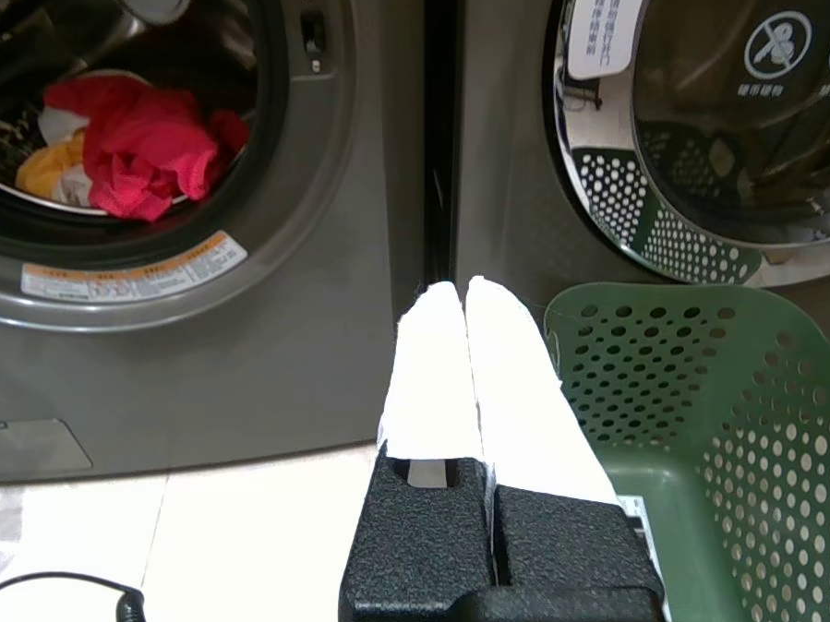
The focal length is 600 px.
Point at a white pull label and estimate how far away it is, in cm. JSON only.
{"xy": [598, 32], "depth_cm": 47.6}
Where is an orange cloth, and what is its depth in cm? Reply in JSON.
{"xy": [40, 173], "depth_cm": 71.4}
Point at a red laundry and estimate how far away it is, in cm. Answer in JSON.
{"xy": [155, 157], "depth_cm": 66.4}
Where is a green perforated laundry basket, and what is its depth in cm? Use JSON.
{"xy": [803, 551], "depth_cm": 58.3}
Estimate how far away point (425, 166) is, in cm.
61.1
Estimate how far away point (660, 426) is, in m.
0.80
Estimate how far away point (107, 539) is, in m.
0.77
